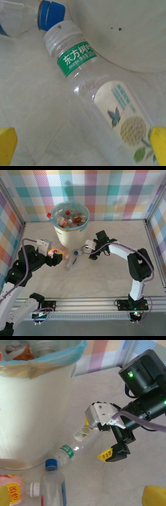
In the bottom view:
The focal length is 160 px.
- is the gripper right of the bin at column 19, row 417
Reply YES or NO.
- YES
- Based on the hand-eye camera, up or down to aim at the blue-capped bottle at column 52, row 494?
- Camera frame says down.
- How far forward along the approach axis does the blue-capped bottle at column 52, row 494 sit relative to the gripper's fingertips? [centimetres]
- Estimated 18.7 centimeters.
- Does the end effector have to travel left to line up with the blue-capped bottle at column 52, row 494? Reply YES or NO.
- YES
